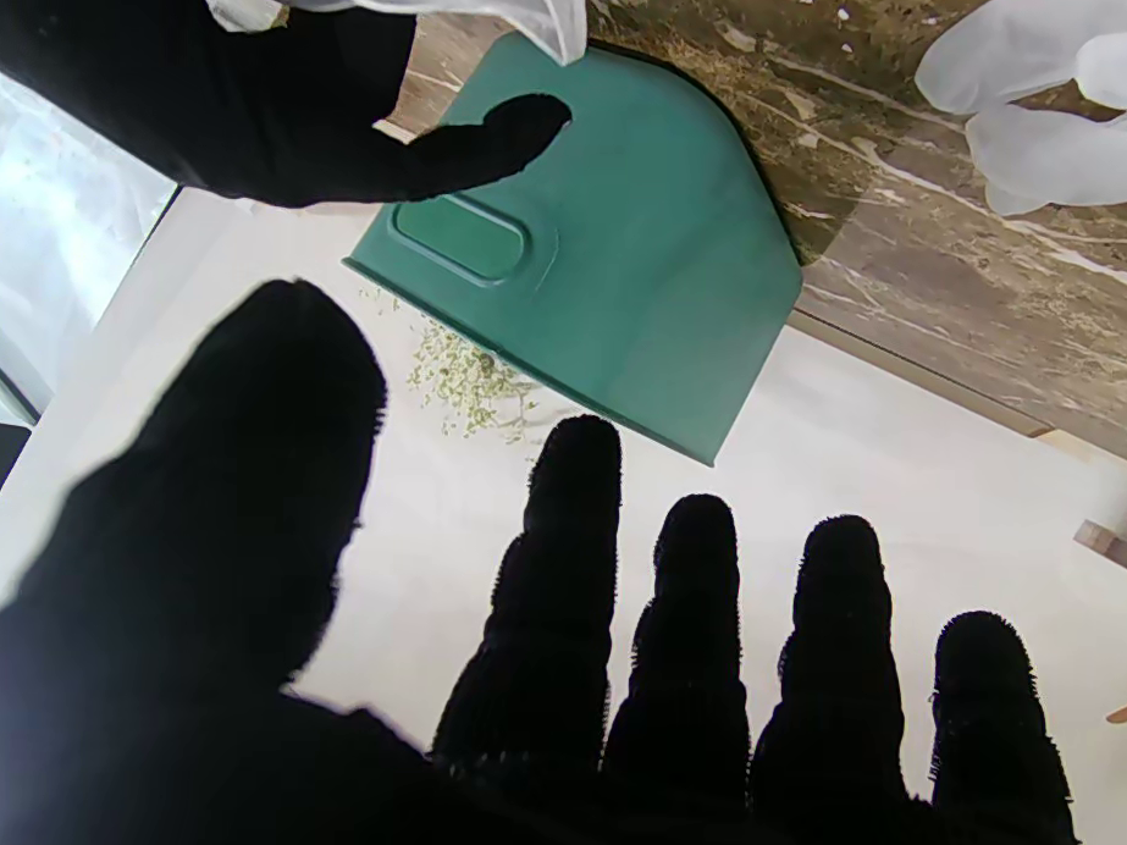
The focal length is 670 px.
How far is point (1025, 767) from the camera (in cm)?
9.9
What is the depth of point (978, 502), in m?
0.556
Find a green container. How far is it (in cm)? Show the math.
Location: (608, 268)
Edges: (524, 370), (693, 86)
Span in pixels = √((693 − 524)² + (370 − 86)²) = 330 px
Real span ≈ 14.3 cm
Depth = focal length × real span / span in pixels = 670 × 14.3 / 330 = 29.0 cm
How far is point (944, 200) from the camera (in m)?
0.270
